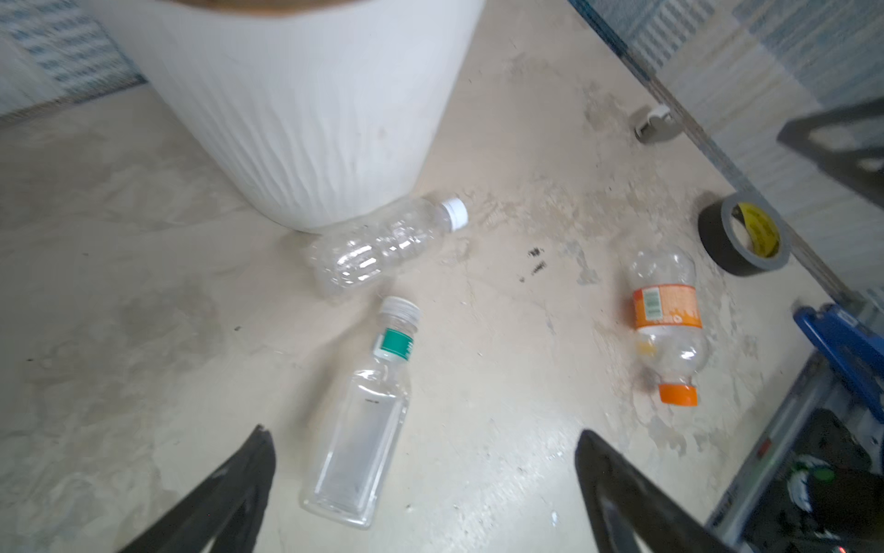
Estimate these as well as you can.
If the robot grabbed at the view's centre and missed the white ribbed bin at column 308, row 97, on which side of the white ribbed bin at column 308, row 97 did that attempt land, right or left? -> right
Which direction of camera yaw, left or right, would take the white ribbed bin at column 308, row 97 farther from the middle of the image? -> right
